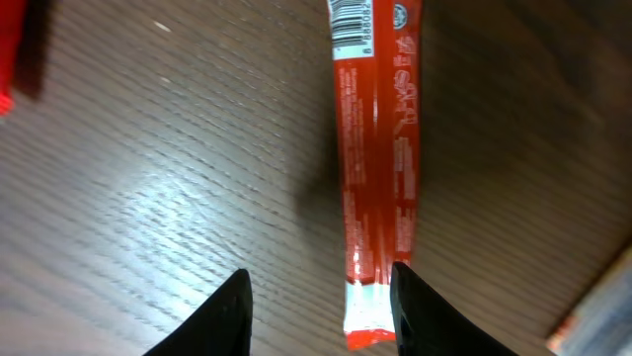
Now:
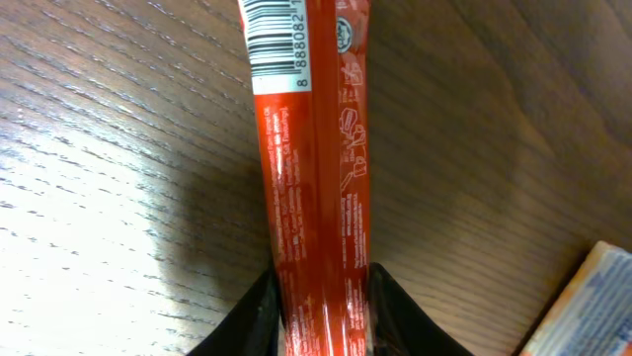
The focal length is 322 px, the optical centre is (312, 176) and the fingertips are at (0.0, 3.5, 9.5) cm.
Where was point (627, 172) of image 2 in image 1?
out of view
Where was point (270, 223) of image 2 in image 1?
[339, 155]
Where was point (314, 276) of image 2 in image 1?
[370, 198]
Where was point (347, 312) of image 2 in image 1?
[396, 235]
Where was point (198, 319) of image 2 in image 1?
[282, 229]
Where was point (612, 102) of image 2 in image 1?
out of view
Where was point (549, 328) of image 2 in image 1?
[602, 295]
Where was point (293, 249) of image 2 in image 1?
[355, 175]
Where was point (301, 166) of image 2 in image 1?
[364, 111]
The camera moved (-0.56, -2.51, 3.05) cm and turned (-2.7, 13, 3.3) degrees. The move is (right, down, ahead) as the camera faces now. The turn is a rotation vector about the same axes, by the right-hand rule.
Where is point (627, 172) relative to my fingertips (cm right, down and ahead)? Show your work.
In image 1: out of view, so can't triangulate
Depth ≈ 12.8 cm
Right of the camera ≈ 12.7 cm
Down from the camera ≈ -0.2 cm
Offset = (right, down, depth) − fingertips = (12.7, -0.2, 12.8) − (0.0, 3.5, 9.5) = (12.7, -3.7, 3.3) cm
Would closing now pinch that exact spot? no
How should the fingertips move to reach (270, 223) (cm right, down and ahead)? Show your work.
In image 1: (339, 155)
Lens distortion: small
With the camera's turn undone = (339, 155) rotated by (2.7, -13, -3.3) degrees = (264, 140)
Shift in y = 140 − 223 = -83 px
Pixels from centre = 140 − 176 = -36 px
Depth = (focal length × move down − pixels from centre × move ahead) / shift = (322 × (-2.51) − (-36) × 3.05) / (-83) = (-808.22 − (-109.8)) / (-83) = -698.42 / (-83) = 8.4 cm
Right of the camera = (x − centre x) × depth / focal length = (270 − 312) × 8.4 / 322 = -1.1 cm
Down from the camera = (y − centre y) × depth / focal length = (223 − 176) × 8.4 / 322 = 1.2 cm
Offset = (right, down, depth) − fingertips = (-1.1, 1.2, 8.4) − (0.0, 3.5, 9.5) = (-1.1, -2.3, -1.1) cm
Would closing now pinch that exact spot? no
